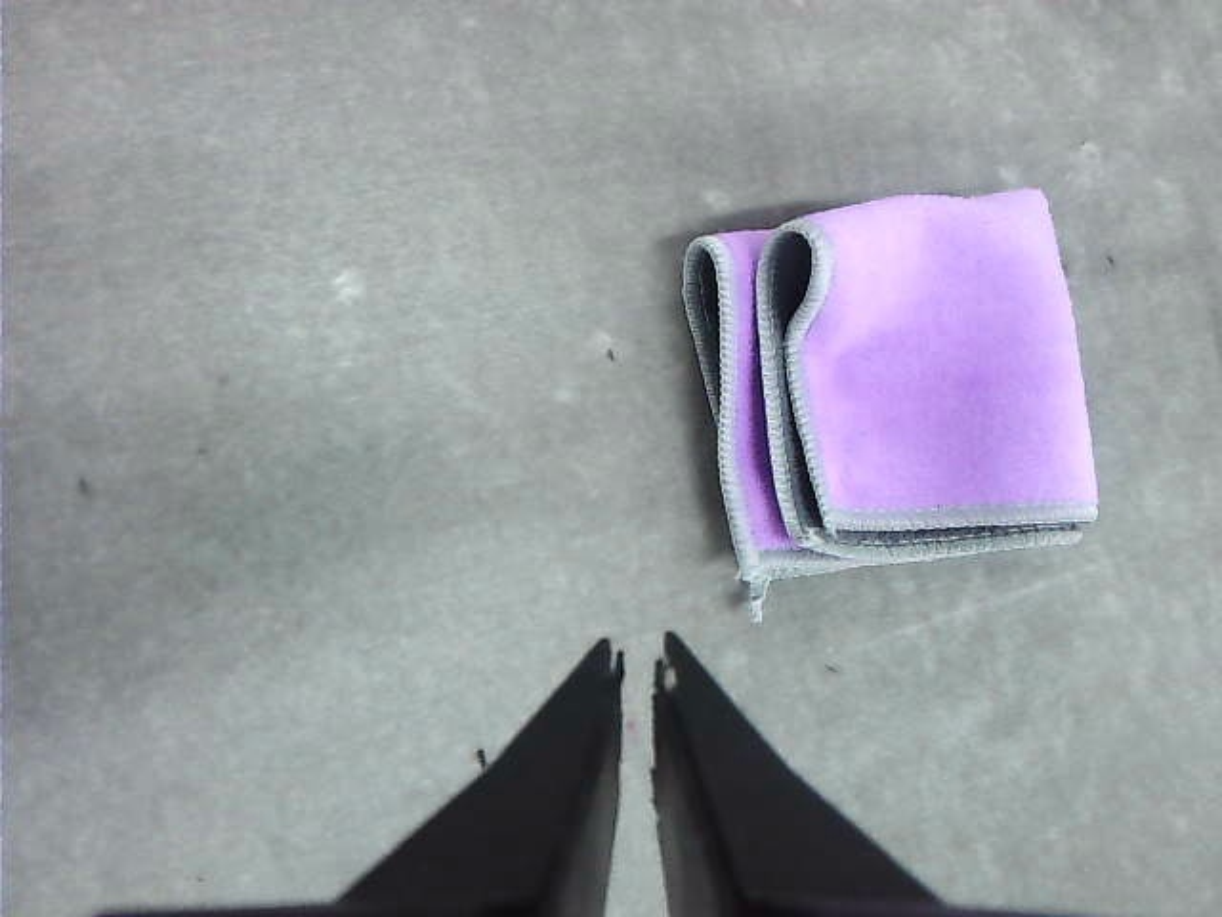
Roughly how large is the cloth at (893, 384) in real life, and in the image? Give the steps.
True span ≈ 11.8 cm
Endpoints: (857, 205), (929, 561)
Apparent span = sqrt((929 - 857)^2 + (561 - 205)^2) = 363 px
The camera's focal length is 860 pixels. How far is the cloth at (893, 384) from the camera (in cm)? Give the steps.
Depth = focal length * true span / apparent span = 860 * 11.8 / 363 = 28.0 cm
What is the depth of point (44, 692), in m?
0.213
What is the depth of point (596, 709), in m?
0.102
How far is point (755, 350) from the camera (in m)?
0.268
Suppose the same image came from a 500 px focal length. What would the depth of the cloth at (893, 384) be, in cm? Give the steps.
Depth = focal length * true span / apparent span = 500 * 11.8 / 363 = 16.3 cm
